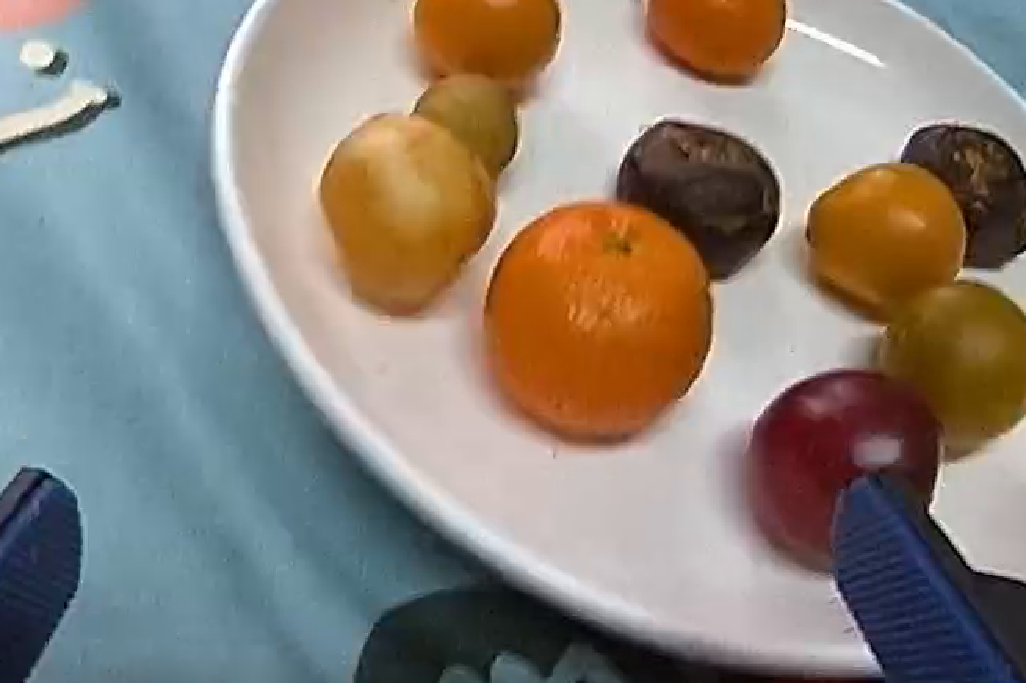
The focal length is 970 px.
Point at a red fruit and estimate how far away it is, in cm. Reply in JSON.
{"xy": [840, 430], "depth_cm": 16.5}
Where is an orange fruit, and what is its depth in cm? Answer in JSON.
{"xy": [596, 303], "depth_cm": 17.7}
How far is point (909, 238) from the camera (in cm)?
22.2
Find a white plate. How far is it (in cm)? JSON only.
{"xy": [639, 536], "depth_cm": 18.0}
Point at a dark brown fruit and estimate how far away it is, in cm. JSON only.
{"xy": [708, 182], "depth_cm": 22.8}
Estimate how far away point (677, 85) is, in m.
0.294
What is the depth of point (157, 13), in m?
0.271
